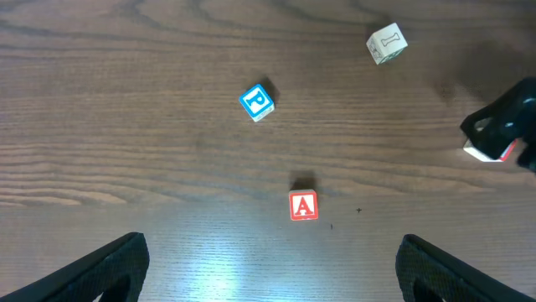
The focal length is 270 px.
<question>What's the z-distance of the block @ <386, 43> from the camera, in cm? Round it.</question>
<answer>Approx. 30 cm</answer>
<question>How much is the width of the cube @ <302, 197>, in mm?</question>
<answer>Approx. 29 mm</answer>
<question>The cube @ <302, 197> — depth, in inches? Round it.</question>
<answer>Approx. 12 in</answer>
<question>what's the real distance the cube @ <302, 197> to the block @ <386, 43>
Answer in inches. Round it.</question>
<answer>Approx. 8 in</answer>
